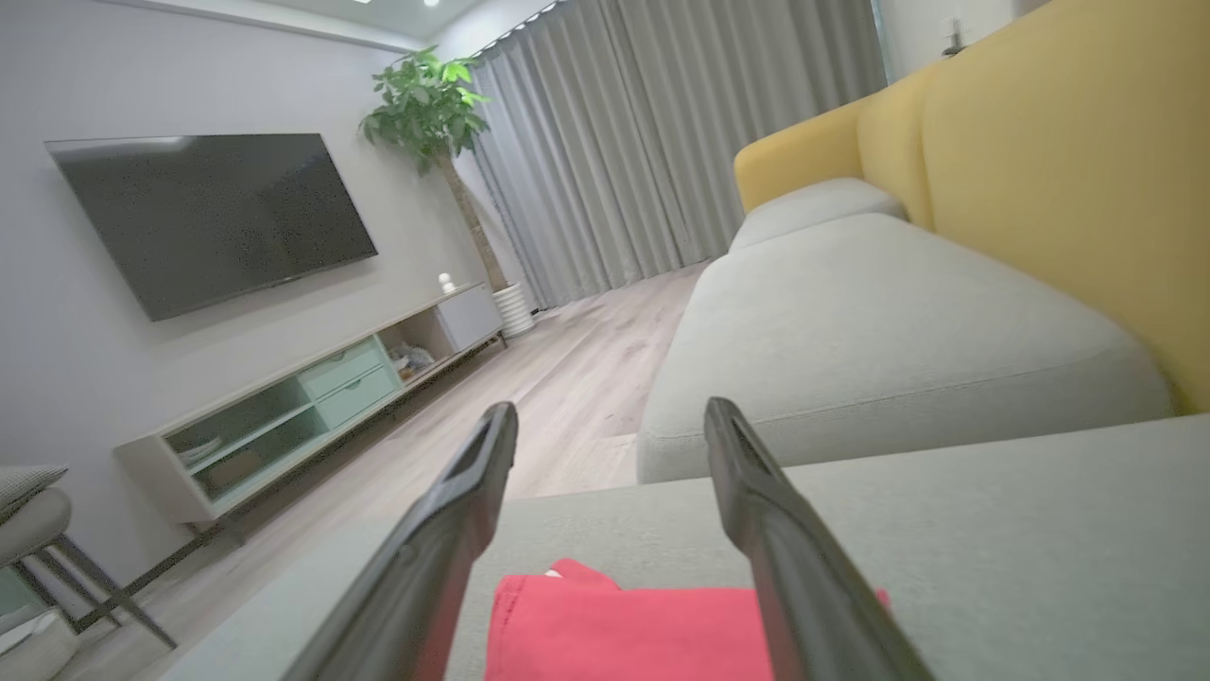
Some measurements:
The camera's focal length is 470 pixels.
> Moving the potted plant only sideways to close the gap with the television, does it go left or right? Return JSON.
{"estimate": "left"}
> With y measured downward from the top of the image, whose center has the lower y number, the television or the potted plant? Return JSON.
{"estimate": "the potted plant"}
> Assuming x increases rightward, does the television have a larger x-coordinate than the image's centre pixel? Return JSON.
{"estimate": "no"}
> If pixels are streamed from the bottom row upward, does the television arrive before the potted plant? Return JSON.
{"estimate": "yes"}
